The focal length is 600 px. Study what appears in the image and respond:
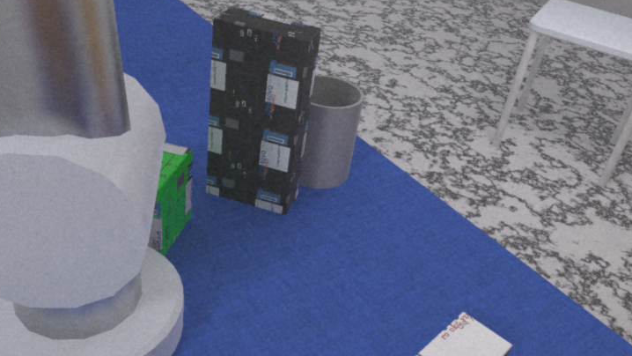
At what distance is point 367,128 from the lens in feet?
6.95

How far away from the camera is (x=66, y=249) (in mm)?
329

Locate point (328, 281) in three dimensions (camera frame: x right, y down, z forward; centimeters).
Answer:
(1.1, 9.0, 51.8)

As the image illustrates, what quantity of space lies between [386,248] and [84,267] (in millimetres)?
302

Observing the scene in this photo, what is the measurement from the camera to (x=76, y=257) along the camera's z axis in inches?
13.09

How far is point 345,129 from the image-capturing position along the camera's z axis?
0.60 m

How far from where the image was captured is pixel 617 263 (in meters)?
1.65

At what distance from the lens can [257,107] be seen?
535 millimetres

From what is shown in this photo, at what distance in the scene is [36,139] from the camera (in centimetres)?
30.5

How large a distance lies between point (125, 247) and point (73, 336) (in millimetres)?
100

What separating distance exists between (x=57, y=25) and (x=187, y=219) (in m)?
0.29

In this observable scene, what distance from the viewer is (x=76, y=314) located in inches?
14.94

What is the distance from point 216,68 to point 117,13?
20.60 inches

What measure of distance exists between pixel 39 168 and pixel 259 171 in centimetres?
28.3

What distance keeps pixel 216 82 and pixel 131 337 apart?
235 mm

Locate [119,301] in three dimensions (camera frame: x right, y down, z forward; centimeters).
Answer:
(-12.9, 8.1, 39.7)

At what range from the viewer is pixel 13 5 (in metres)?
0.27

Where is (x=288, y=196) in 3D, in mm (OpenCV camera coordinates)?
(-26, 18, 575)
